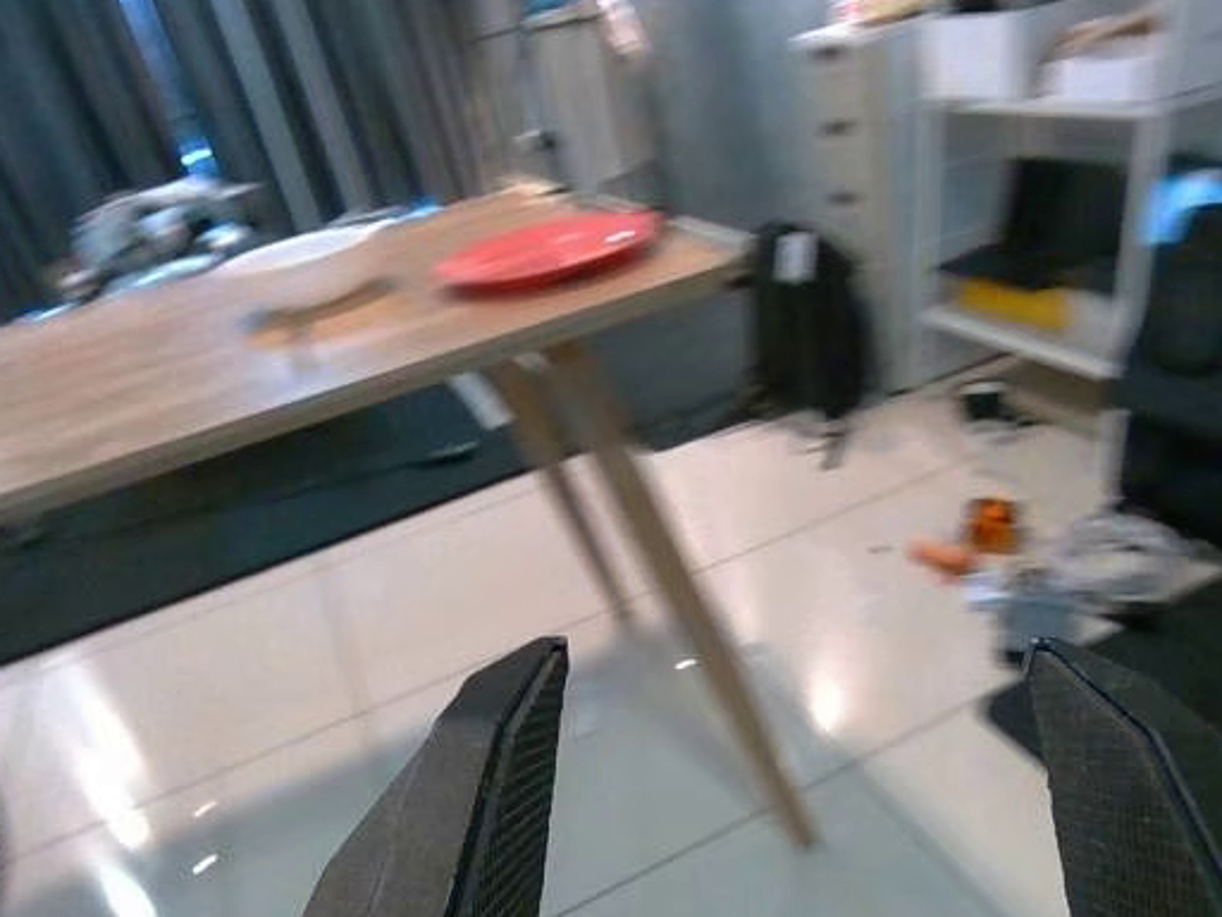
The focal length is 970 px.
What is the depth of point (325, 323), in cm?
80.8
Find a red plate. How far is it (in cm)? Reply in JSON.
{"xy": [545, 247], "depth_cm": 87.6}
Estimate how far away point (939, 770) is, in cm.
112.3
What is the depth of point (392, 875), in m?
0.07
